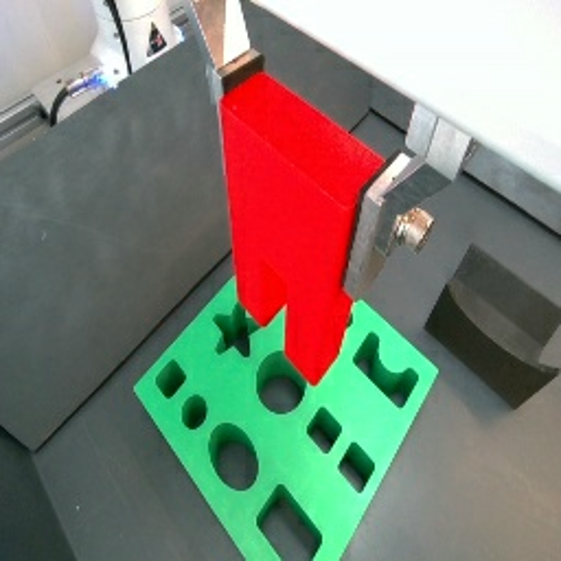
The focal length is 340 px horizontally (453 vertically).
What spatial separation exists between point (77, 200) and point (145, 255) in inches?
3.42

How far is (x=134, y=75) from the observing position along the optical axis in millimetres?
406

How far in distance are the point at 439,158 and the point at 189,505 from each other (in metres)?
0.36

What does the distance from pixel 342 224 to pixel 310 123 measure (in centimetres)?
3.6

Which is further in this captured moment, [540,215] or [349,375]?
[540,215]

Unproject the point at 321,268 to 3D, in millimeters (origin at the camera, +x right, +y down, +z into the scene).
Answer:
(19, -4, 137)

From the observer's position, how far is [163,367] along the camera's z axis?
0.37m

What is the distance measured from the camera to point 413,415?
0.34 metres

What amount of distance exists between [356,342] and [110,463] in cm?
28.8

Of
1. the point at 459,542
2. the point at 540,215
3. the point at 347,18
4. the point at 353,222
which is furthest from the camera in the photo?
the point at 540,215

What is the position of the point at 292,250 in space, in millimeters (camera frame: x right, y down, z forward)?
(8, -10, 146)

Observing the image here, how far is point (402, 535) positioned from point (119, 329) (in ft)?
1.17

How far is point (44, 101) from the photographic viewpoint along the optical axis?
0.62 m

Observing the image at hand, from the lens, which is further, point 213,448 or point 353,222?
point 213,448

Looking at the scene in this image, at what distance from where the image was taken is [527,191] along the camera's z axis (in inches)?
19.71

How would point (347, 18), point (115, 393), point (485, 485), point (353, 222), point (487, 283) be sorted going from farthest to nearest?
point (487, 283) > point (115, 393) > point (485, 485) > point (353, 222) > point (347, 18)

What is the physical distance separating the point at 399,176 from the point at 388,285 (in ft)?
1.24

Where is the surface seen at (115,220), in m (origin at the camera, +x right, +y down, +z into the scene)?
(-0.188, -0.056, 0.405)

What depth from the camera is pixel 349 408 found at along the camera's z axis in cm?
34.6

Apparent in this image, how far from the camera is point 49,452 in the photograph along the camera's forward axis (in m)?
0.38

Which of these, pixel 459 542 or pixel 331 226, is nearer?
pixel 331 226

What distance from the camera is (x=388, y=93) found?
58.9cm

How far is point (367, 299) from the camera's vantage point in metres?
0.46
